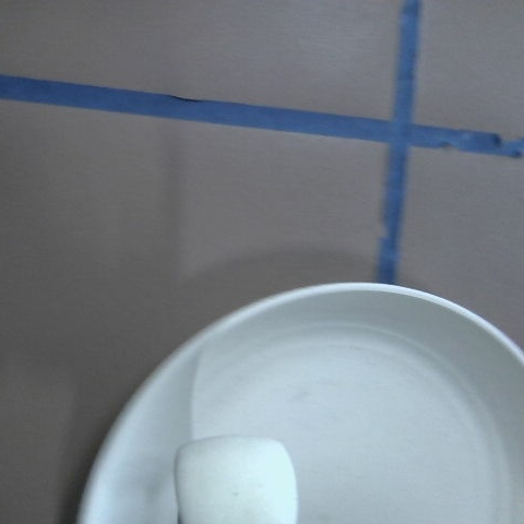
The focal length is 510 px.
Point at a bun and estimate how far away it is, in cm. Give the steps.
Location: (235, 480)
Opposite edges: (176, 480), (295, 480)
Span in pixels = 295 − 176 = 119 px
Physical span ≈ 3.9 cm
Distance = focal length × physical span ÷ span in pixels = 510 × 3.9 ÷ 119 = 16.7 cm
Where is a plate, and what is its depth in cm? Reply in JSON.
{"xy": [372, 381], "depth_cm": 22.7}
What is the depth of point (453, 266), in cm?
23.6
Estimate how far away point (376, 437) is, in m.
0.227
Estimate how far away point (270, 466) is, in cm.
16.1
